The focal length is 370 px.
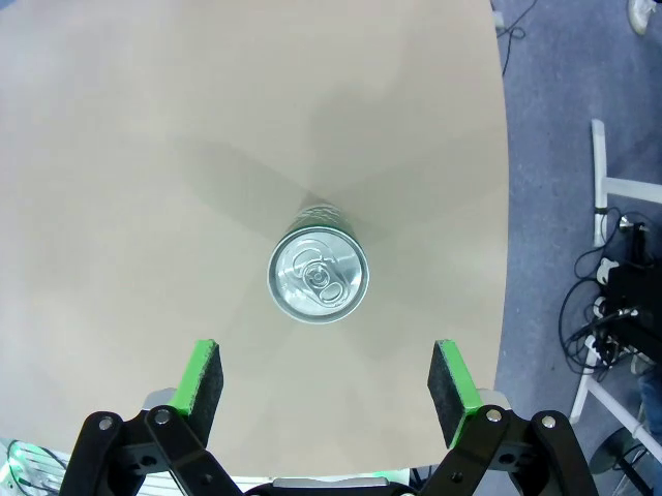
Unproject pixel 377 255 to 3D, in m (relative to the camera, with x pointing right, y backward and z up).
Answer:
(0.039, -0.326, 0.000)

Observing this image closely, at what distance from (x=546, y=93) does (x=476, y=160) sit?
1128mm

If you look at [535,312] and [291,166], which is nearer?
[291,166]

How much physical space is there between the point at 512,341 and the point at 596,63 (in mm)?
1170

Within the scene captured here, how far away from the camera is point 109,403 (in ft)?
1.163

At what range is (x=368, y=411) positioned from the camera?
361mm

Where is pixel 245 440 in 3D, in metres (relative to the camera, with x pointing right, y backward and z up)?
(-0.094, -0.366, -0.201)

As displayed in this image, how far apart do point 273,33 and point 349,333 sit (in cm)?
27.8

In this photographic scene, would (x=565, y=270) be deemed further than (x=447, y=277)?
Yes

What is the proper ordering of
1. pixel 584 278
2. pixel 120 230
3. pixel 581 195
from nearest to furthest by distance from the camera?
1. pixel 120 230
2. pixel 581 195
3. pixel 584 278

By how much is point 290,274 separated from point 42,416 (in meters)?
0.457

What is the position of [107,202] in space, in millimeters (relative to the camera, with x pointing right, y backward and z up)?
(-212, -306, 51)

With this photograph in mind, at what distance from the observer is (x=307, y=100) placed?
295 mm

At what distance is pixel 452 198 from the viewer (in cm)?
31.7

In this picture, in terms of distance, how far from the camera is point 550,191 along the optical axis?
118.6cm

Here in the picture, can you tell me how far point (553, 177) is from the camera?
1.173 meters

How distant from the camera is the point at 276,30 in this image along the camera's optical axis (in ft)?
0.918

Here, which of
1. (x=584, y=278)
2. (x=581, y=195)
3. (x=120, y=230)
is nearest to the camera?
(x=120, y=230)

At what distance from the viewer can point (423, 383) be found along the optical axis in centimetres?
35.6

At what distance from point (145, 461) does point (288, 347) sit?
0.258 m

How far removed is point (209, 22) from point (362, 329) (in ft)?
1.031

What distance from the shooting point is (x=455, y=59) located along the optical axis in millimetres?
290

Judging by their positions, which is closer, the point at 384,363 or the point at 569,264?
the point at 384,363
